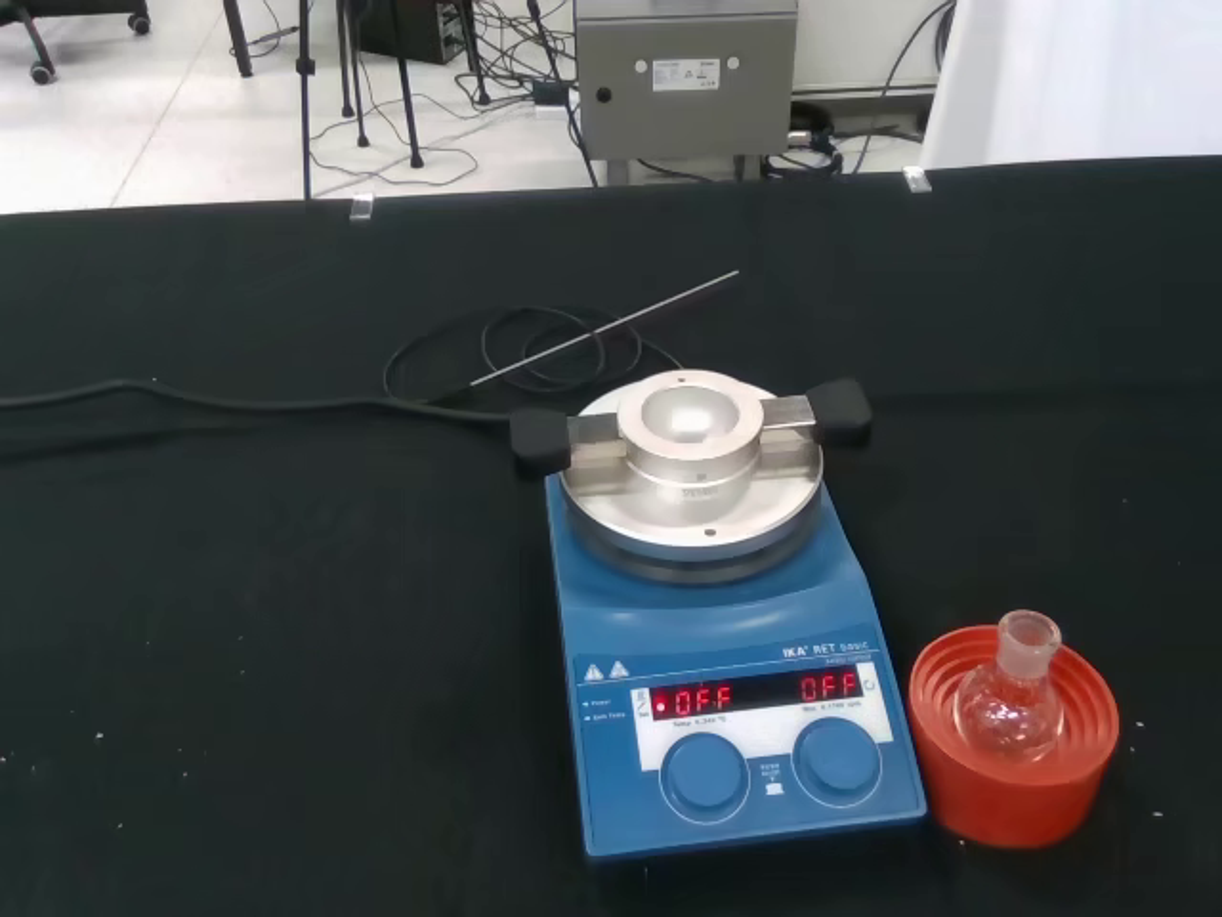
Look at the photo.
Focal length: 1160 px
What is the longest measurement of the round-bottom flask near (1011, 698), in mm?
Roughly 70 millimeters.
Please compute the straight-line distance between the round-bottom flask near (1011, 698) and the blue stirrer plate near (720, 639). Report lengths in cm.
Roughly 14 centimeters.
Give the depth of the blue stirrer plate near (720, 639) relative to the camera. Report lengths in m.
Roughly 0.58 meters.
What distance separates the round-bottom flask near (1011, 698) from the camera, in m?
Roughly 0.54 meters.
